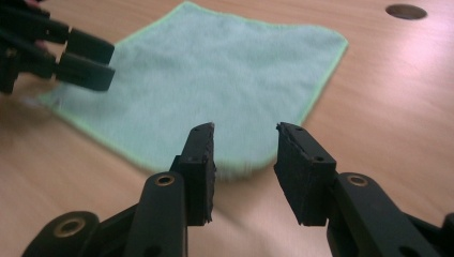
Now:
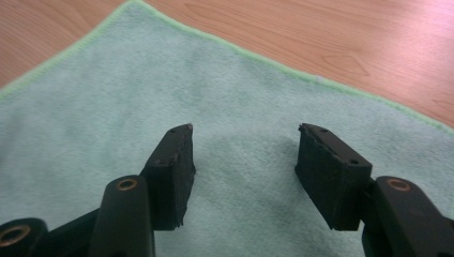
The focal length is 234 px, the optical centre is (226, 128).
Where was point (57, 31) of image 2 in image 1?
[141, 17]
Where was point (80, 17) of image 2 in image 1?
[153, 10]
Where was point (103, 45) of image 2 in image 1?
[171, 22]
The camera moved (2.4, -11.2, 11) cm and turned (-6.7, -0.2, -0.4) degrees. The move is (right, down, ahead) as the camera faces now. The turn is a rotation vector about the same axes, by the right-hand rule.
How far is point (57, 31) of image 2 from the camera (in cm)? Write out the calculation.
Match in image 1: (141, 17)
Lens distortion: small
Corrected for the turn = (141, 17) rotated by (6.7, 0.2, 0.4) degrees = (137, -19)
Shift in x = 137 − 57 = 80 px
Pixels from centre = 137 − 226 = -89 px
Depth = (focal length × move right − pixels from centre × move ahead) / shift = (234 × 2.4 − (-89) × 11) / 80 = (561.6 − (-979)) / 80 = 1540.6 / 80 = 19.3 cm
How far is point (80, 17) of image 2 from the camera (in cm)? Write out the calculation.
Match in image 1: (153, 10)
Lens distortion: small
Corrected for the turn = (153, 10) rotated by (6.7, 0.2, 0.4) degrees = (150, -27)
Shift in x = 150 − 80 = 70 px
Pixels from centre = 150 − 226 = -76 px
Depth = (focal length × move right − pixels from centre × move ahead) / shift = (234 × 2.4 − (-76) × 11) / 70 = (561.6 − (-836)) / 70 = 1397.6 / 70 = 20.0 cm
